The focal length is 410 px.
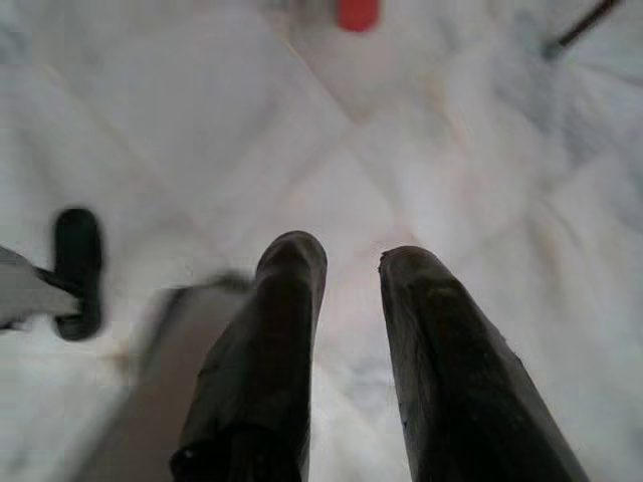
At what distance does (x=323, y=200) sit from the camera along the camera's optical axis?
0.636 meters

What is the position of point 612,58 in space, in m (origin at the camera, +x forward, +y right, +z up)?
(0.718, 0.523, 0.319)

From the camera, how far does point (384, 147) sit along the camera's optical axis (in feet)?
2.107

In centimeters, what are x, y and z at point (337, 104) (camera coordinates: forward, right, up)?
(63.1, 2.8, 20.7)

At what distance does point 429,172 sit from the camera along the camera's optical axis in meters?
0.652

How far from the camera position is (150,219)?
60.9 centimetres

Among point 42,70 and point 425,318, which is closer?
point 425,318

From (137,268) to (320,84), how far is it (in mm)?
397

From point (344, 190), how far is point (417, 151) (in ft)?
0.443

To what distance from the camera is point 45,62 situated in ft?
1.913

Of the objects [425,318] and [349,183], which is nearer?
[425,318]

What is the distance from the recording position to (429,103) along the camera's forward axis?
0.647 meters

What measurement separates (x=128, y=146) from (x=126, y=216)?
104 millimetres

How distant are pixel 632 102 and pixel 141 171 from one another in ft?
2.800

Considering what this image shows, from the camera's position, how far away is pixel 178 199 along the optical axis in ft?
2.002

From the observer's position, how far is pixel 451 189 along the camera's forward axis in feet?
2.157

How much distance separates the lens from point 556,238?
696 mm

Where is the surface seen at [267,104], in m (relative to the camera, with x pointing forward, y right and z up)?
(0.620, -0.078, 0.203)

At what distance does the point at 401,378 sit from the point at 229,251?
1.855 feet

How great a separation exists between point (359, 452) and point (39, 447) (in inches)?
19.05
